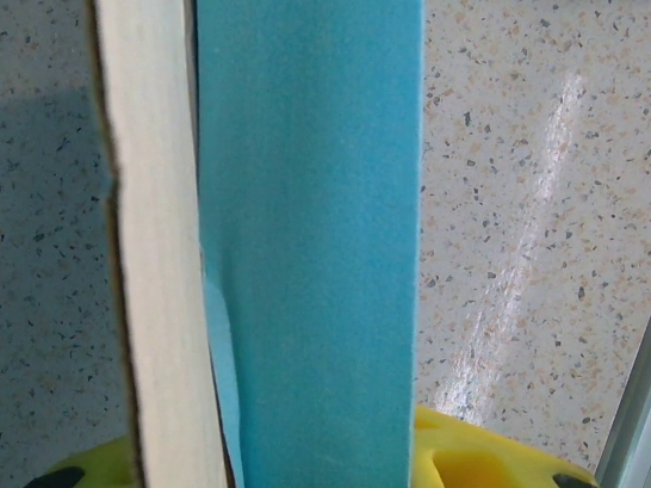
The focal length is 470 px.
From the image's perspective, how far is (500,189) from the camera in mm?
191

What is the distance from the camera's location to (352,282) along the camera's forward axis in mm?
57

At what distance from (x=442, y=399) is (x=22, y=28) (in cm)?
23.3

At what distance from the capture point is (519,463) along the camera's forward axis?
6.6 cm

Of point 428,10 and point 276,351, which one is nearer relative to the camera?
point 276,351

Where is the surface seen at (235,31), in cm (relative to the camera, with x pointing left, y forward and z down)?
(1.1, 5.5, -2.5)

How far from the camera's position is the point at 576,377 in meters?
0.194

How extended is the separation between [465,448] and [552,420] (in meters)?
0.151

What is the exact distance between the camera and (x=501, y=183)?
19.1 cm

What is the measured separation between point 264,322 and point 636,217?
19.0cm

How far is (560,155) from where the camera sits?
19.0 centimetres

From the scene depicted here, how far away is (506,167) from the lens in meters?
0.190

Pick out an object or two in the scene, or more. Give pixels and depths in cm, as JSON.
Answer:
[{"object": "pale panel", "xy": [154, 266], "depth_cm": 4.4}]

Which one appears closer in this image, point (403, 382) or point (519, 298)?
point (403, 382)

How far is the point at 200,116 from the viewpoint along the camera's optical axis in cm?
5.6

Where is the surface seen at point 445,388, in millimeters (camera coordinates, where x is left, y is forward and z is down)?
(-50, 194, 60)

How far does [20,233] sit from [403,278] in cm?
19.3
